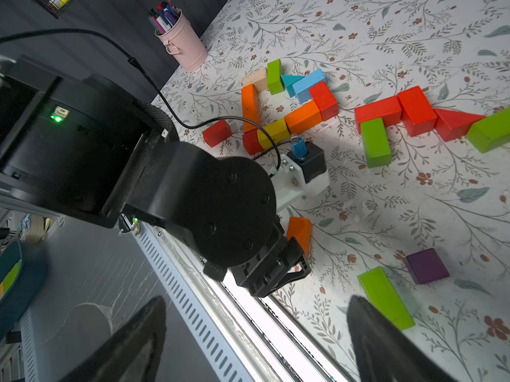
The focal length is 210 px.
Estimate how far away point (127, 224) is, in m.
0.519
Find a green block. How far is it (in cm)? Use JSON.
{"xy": [376, 284], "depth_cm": 24.7}
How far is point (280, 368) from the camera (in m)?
0.283
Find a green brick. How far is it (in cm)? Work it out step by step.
Pixel: (376, 146)
Endpoints: (371, 120), (380, 166)
Span in the image = √((380 − 371)² + (166 − 120)²) = 47 px
Physical span ≈ 6.5 cm
Depth = focal length × physical span / span in the image = 210 × 6.5 / 47 = 29.0 cm
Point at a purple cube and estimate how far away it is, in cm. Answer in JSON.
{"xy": [425, 265], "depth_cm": 23.5}
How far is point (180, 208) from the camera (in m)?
0.096
